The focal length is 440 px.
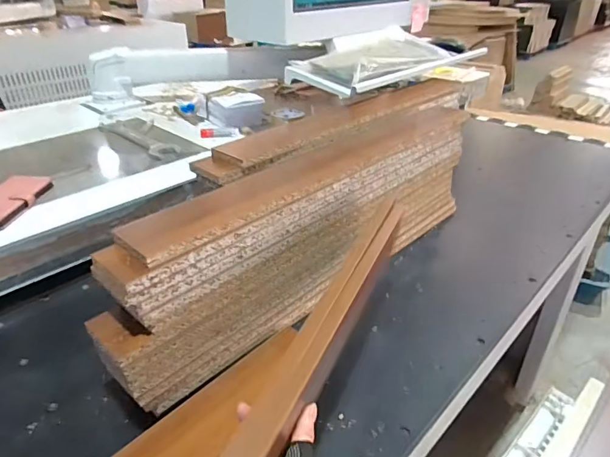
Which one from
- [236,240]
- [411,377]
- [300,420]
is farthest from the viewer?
[411,377]

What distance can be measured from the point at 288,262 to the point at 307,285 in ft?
0.210

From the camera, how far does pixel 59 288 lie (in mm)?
740

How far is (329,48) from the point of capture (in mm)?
1165

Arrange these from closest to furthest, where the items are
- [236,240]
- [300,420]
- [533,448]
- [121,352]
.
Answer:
1. [300,420]
2. [121,352]
3. [236,240]
4. [533,448]

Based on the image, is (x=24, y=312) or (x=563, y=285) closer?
(x=24, y=312)

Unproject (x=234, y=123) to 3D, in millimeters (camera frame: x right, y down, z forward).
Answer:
(-174, -260, 1093)

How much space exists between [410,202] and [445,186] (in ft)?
0.456

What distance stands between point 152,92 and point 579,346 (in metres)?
1.925

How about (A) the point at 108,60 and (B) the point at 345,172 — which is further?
(A) the point at 108,60

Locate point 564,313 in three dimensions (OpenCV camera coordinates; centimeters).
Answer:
(83.5, 27.5, 142.6)

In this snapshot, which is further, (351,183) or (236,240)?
(351,183)

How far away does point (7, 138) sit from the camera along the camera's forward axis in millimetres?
1049

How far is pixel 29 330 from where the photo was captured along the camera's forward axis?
2.186ft

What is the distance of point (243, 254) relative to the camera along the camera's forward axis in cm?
56.1

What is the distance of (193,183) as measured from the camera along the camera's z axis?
870 millimetres

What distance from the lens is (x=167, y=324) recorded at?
499mm

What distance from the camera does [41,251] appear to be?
2.309ft

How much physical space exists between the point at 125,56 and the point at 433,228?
946 millimetres

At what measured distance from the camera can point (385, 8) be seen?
1360mm

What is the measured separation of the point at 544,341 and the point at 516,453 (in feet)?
2.496

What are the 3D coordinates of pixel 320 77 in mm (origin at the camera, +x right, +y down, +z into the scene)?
(36, -353, 1033)

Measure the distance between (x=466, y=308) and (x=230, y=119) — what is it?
704 millimetres
